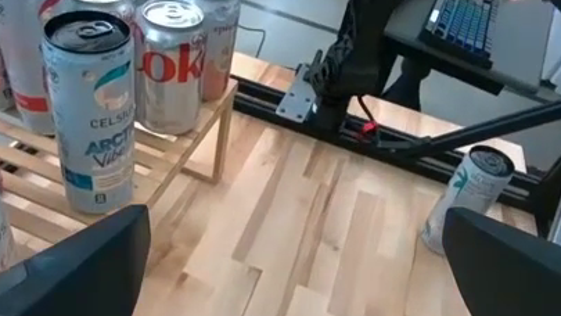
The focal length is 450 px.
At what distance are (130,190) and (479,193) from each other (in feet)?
1.332

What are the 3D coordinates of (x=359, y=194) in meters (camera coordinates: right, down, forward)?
(0.119, 0.055, 0.689)

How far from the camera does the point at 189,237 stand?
22.48 inches

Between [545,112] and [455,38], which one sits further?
[455,38]

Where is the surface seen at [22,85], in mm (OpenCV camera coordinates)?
(-225, -63, 376)

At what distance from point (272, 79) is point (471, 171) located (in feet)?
1.409

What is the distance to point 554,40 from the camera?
2761 millimetres

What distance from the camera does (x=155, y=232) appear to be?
568mm

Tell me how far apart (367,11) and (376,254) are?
0.322 meters

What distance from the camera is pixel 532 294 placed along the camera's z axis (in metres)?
0.080

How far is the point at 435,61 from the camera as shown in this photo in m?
0.963

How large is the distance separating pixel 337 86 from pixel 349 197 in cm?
16.8

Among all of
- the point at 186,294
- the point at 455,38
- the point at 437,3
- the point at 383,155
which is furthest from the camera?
the point at 437,3

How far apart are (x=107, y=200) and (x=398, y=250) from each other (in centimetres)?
41.4

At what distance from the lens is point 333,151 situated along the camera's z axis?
747mm

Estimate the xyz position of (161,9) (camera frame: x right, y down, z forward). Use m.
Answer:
(-0.107, -0.133, 0.392)

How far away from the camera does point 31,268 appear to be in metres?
0.070

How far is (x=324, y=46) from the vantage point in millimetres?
2758

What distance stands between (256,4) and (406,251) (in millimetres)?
2677

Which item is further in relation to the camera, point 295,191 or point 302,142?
point 302,142

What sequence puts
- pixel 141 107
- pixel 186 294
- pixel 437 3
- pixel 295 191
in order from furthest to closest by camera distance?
pixel 437 3 > pixel 295 191 > pixel 186 294 > pixel 141 107

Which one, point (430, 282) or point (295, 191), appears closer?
point (430, 282)

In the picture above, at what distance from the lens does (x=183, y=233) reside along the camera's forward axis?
1.886 feet
